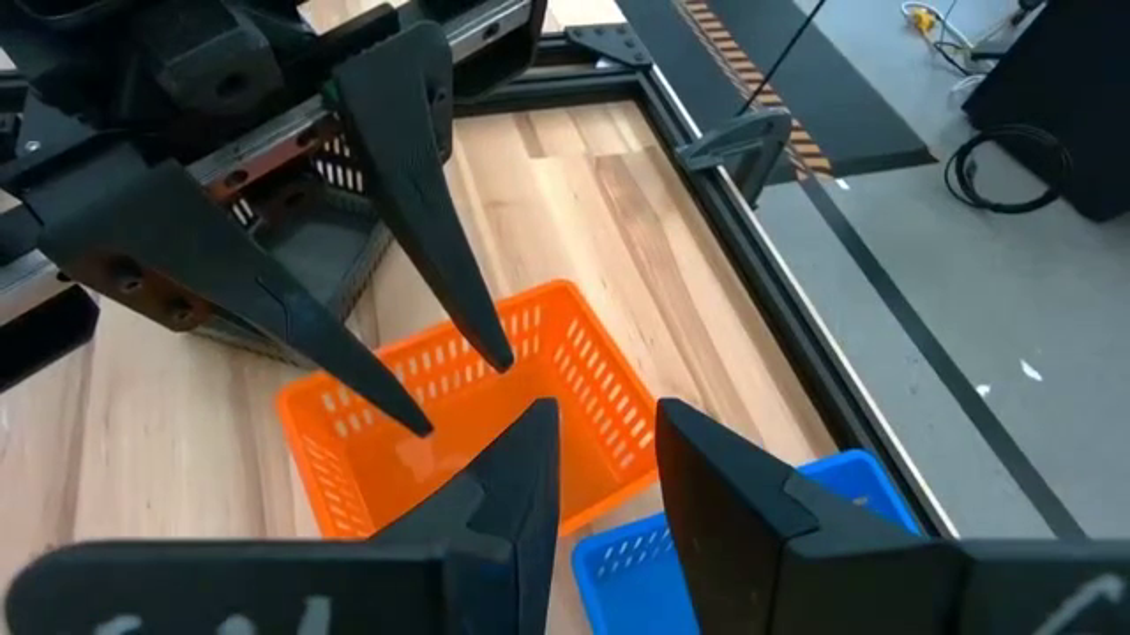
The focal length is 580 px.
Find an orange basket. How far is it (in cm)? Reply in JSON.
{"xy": [371, 468], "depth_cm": 29.5}
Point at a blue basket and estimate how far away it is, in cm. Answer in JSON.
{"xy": [625, 561], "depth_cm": 26.7}
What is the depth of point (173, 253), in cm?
11.8
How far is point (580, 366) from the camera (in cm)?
31.5
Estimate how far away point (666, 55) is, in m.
2.043
